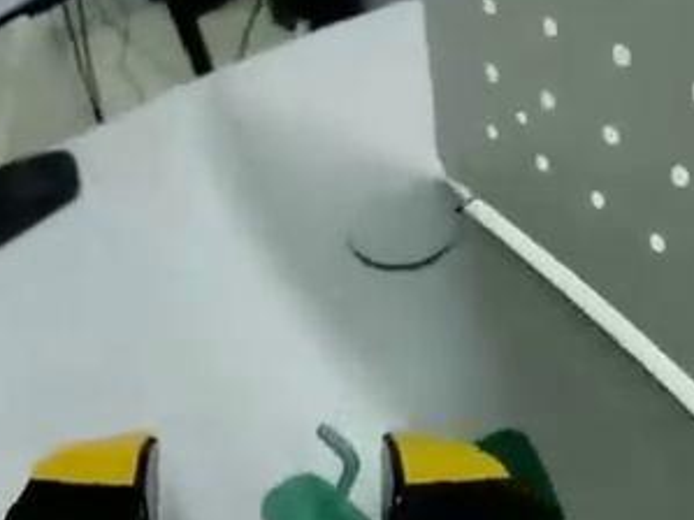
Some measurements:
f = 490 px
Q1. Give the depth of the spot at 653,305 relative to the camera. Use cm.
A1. roughly 14.4 cm

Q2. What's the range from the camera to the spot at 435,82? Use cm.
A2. roughly 19.6 cm

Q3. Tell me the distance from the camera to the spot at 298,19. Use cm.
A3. roughly 226.1 cm

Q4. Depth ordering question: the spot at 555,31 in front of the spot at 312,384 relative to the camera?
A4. yes

